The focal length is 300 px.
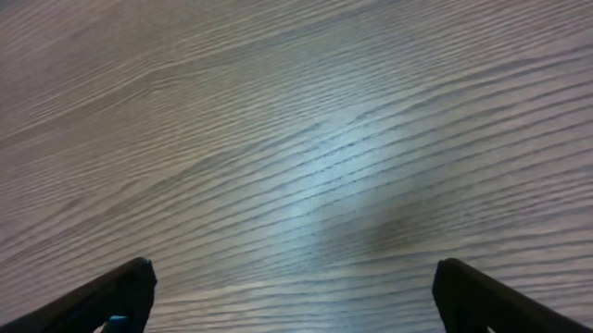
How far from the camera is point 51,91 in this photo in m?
0.332

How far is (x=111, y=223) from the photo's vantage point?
0.996 ft

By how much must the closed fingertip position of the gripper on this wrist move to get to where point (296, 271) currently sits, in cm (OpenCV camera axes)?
(0.2, 5.7, 16.4)

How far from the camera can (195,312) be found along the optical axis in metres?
0.277

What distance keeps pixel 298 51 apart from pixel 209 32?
0.093 m

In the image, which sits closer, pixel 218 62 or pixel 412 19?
pixel 412 19

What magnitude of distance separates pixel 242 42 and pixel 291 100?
0.250ft

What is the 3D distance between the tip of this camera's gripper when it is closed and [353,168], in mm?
169

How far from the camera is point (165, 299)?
0.285 meters

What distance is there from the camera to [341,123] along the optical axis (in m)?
0.258

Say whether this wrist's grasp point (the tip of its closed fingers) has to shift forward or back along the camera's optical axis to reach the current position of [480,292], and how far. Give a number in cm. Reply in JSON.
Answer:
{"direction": "back", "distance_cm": 2.1}

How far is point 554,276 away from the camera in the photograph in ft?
0.711

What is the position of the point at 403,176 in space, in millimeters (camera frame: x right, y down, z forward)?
(89, 9, 244)

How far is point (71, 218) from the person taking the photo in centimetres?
31.5

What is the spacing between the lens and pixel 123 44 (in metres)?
0.314

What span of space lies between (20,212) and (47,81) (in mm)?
149

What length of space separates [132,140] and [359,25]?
24.5cm

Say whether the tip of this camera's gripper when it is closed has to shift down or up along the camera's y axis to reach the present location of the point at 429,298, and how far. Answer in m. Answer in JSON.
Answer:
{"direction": "down", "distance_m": 0.070}

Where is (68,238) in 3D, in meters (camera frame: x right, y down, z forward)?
(-0.239, 0.077, 0.315)

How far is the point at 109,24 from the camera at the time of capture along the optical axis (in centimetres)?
31.9

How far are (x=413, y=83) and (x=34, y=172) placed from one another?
1.319 ft

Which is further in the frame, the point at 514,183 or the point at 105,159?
the point at 105,159

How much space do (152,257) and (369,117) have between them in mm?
242

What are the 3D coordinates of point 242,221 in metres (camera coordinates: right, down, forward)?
(-0.047, 0.051, 0.272)

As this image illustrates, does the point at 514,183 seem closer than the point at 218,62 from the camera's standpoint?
Yes
